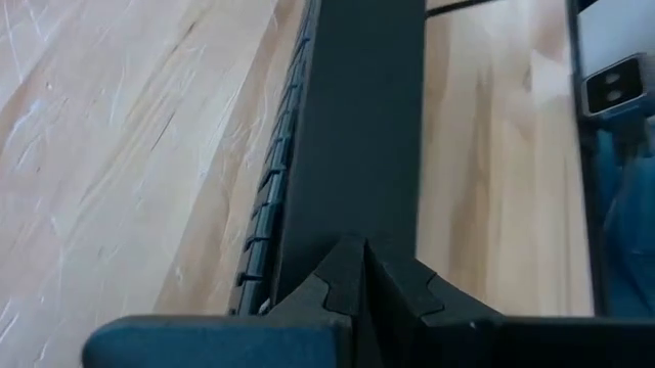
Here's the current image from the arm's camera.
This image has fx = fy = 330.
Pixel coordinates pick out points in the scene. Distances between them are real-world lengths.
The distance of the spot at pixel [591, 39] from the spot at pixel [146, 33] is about 39.6 cm.
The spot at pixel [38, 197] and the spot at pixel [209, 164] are 7.0 cm apart.
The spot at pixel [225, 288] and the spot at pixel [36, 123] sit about 11.0 cm from each other.
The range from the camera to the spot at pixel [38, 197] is 13.6 cm.
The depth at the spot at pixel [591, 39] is 32.8 cm.
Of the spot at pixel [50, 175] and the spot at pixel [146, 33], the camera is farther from the spot at pixel [146, 33].
